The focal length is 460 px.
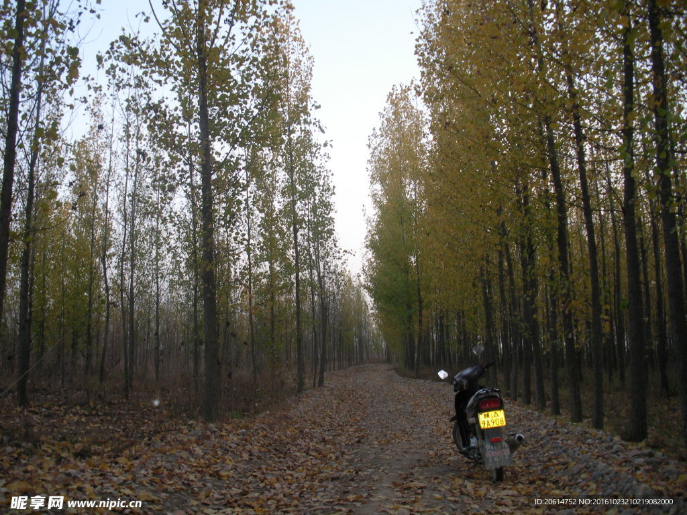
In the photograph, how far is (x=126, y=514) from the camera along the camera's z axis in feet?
15.0

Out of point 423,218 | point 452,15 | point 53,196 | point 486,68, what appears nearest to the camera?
point 53,196

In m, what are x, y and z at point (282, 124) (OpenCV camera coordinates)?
(-1.67, -3.61, 12.45)

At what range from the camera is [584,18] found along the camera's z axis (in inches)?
257

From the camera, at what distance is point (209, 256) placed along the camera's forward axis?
998 cm

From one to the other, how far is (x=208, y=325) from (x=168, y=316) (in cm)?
3375

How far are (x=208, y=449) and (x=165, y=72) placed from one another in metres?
7.72

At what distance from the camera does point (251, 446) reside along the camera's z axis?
823 centimetres

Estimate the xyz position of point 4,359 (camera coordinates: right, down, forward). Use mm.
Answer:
(-17636, 5286, 23859)

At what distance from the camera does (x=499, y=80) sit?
28.2ft

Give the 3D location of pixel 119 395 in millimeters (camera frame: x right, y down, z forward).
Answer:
(-8991, 5540, 18438)

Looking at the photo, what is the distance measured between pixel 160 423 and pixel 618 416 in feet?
40.0

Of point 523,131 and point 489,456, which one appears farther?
point 523,131

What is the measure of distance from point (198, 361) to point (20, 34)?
683 inches

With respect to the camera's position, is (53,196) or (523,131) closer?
(53,196)

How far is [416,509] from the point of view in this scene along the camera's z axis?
16.1 ft

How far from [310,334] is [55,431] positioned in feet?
154

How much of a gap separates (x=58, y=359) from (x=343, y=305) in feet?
107

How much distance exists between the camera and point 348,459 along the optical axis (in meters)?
7.91

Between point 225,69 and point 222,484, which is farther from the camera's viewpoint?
point 225,69

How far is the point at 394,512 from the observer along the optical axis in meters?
4.78

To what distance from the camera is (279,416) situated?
11.8 metres

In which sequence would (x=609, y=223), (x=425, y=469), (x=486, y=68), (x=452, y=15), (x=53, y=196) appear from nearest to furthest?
(x=53, y=196), (x=425, y=469), (x=486, y=68), (x=452, y=15), (x=609, y=223)
